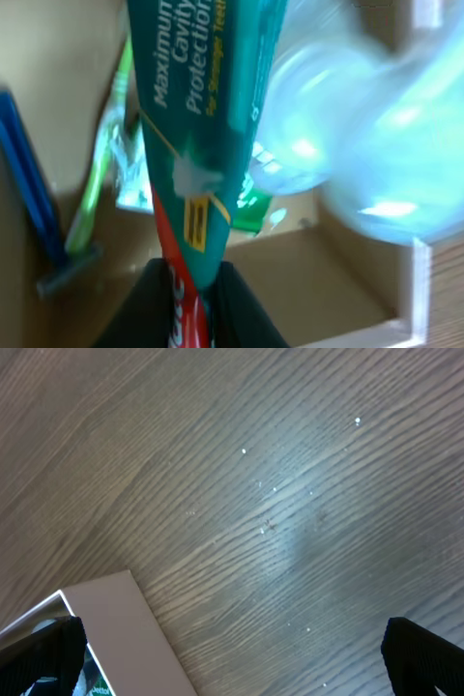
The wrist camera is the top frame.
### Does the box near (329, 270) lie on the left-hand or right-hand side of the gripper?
right

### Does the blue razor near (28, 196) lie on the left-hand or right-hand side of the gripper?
left

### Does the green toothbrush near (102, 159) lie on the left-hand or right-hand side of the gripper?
left

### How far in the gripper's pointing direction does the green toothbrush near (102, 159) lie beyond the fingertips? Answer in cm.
roughly 13.0 cm

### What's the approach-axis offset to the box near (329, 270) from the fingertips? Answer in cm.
roughly 11.1 cm

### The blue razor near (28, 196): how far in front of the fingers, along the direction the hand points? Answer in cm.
roughly 11.8 cm

